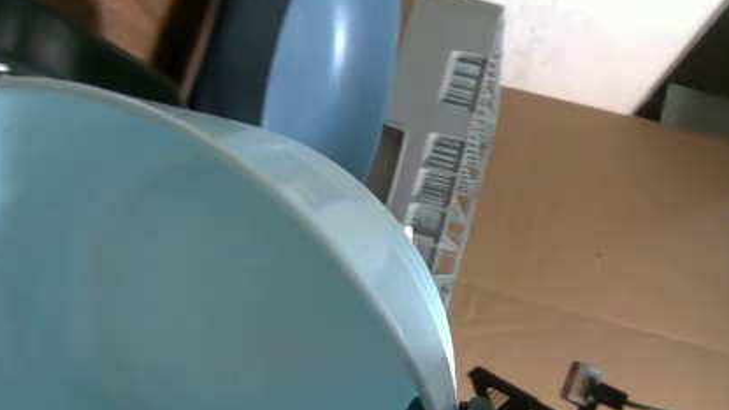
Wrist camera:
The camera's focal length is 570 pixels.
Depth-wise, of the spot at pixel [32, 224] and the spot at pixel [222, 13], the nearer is the spot at pixel [32, 224].
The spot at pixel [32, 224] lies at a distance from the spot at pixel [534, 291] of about 104 cm.
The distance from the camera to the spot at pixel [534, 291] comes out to 107 cm.
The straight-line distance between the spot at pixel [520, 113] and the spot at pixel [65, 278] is 105 cm.
